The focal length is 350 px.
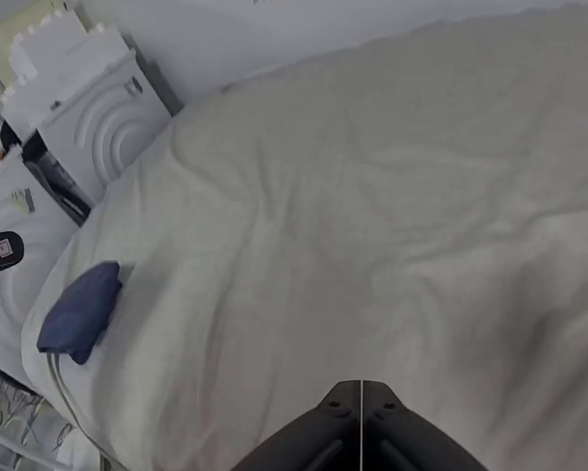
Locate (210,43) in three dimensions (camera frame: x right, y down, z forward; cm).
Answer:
(-37.0, -77.3, 127.7)

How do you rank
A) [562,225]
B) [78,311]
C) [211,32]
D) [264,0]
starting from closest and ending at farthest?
[562,225] → [78,311] → [264,0] → [211,32]

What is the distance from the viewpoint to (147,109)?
136.8 cm

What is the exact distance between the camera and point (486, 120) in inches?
16.60

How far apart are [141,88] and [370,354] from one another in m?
1.469

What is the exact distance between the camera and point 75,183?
1109 millimetres

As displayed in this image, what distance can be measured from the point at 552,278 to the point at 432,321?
0.118 meters

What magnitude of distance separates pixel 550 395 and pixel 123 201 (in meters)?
0.994

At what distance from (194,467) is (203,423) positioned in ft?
0.165

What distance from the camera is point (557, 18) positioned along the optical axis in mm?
566

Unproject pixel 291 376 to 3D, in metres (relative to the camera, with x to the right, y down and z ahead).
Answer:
(-0.006, 0.135, 0.320)

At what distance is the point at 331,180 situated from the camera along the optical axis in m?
0.494

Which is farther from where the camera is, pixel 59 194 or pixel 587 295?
pixel 59 194

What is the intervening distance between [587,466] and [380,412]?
219 millimetres

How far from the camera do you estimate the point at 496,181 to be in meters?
0.345

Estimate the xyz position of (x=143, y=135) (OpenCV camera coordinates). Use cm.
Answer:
(-64.2, -40.4, 135.2)

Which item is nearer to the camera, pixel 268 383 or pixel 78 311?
pixel 268 383

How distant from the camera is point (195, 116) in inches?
44.75

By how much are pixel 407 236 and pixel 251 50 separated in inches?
46.43

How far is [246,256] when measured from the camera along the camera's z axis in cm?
47.5

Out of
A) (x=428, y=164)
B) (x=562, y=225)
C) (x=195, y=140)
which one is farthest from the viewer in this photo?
(x=195, y=140)

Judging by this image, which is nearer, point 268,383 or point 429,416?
point 429,416

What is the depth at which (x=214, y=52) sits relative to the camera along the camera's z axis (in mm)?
1307
